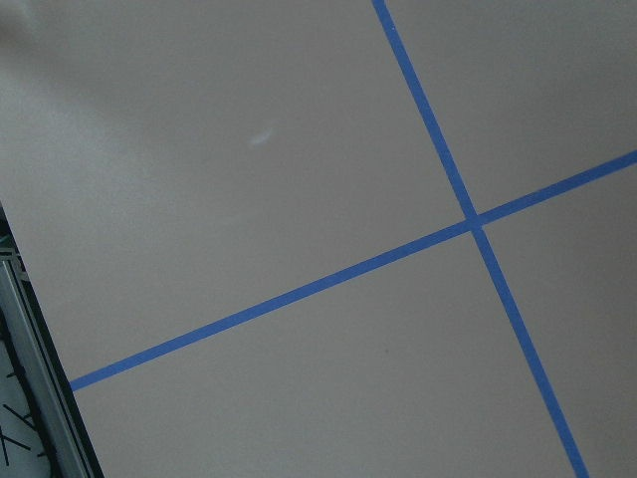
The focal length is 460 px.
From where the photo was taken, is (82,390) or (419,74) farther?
(82,390)

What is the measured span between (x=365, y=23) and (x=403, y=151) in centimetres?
12.0

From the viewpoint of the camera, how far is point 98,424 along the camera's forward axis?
1.415ft

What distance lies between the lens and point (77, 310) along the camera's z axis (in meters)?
0.43

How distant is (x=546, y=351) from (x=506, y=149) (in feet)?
0.57

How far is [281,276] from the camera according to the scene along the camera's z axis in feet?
1.36

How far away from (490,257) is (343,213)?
5.18 inches

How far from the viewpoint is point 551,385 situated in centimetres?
39.1

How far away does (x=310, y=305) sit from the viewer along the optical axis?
41.3 centimetres

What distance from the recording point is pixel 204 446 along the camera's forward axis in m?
0.42

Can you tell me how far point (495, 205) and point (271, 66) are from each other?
0.768 ft

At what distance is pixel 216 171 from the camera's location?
42.3cm

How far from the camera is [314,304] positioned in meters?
0.41

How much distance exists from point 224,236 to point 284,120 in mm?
118

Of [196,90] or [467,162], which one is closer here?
[467,162]

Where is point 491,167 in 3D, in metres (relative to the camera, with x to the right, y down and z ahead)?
(0.149, -0.063, 0.398)

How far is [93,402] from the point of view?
0.43 meters

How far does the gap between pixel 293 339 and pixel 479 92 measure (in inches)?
10.66

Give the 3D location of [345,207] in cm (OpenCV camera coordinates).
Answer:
(2.4, -3.0, 41.0)

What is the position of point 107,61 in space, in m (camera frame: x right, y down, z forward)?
(-0.198, -0.169, 0.435)

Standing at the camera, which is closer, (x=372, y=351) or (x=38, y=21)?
(x=372, y=351)
